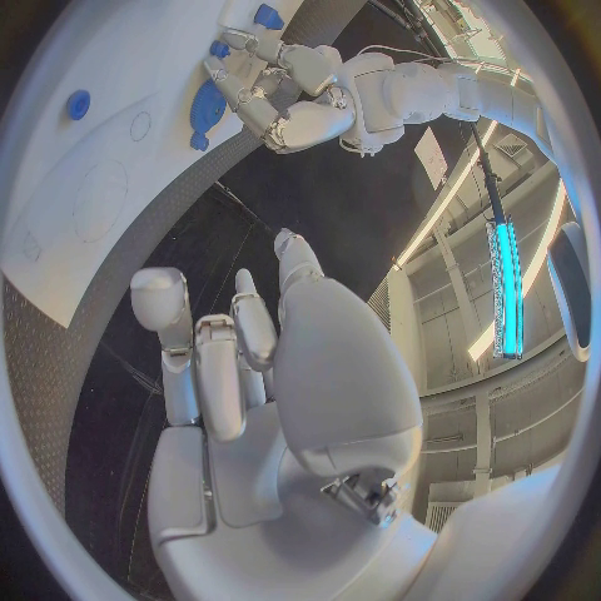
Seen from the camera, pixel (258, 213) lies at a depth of 92.7 cm.
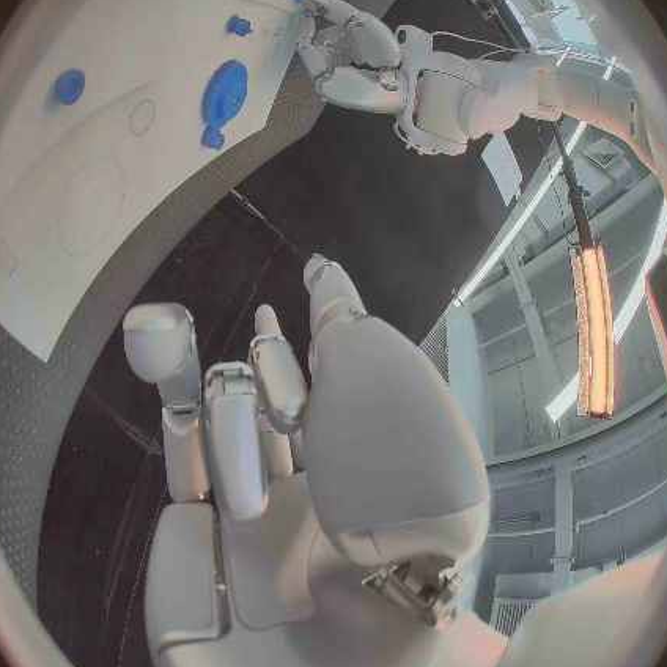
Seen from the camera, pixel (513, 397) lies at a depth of 216.7 cm.
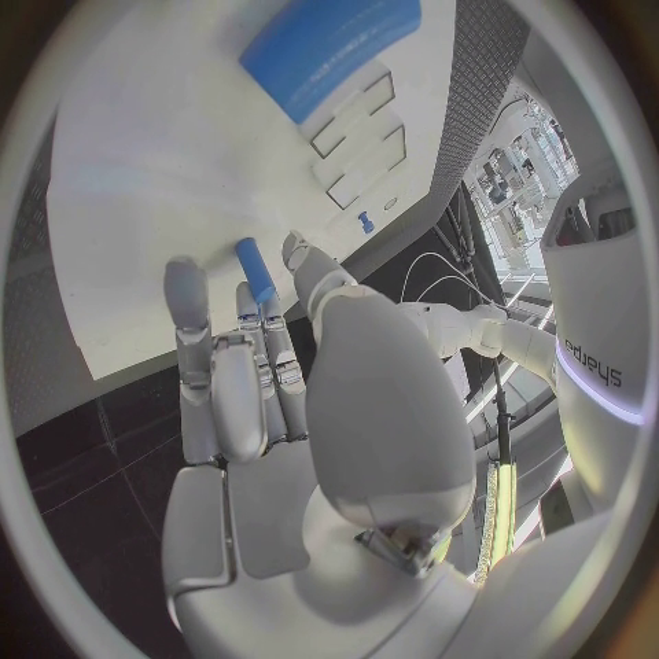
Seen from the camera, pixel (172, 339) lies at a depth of 19.4 cm.
